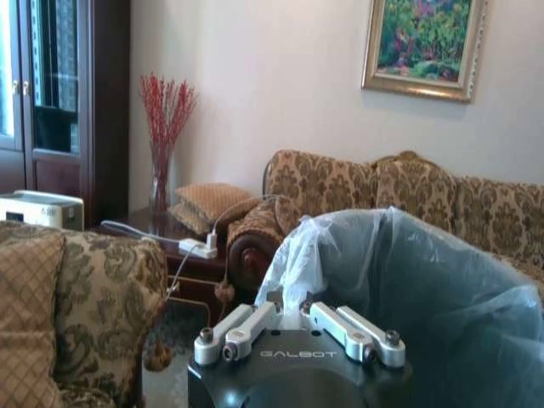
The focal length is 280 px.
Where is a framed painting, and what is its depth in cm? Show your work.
Pixel: (423, 42)
Edge pixels: (368, 36), (478, 51)
Size in pixels = sqrt((478 - 368)^2 + (51 - 36)^2) = 111 px
True size: about 77.3 cm
Distance = focal length * true size / size in pixels = 280 * 77.3 / 111 = 195.0 cm
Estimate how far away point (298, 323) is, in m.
0.163
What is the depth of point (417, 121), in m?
2.027
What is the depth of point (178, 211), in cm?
179.4
